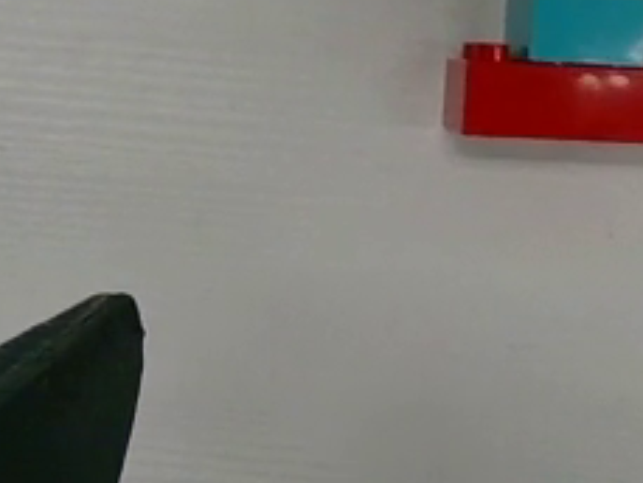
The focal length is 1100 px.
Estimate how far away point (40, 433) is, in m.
0.114
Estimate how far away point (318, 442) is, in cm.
31.1
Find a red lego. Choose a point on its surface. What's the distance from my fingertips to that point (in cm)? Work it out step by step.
Where the fingertips would meet: at (397, 321), depth ≈ 14.9 cm
Red lego: at (495, 94), depth ≈ 27.5 cm
Forward = object depth - fingertip depth = 27.5 - 14.9 = 12.6 cm
Right of the fingertips ≈ 2.0 cm
Down from the fingertips ≈ -4.3 cm
Total distance = √(forward² + right² + down²) = √(12.6² + 2.0² + (-4.3)²) = 13.5 cm
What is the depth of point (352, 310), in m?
0.308
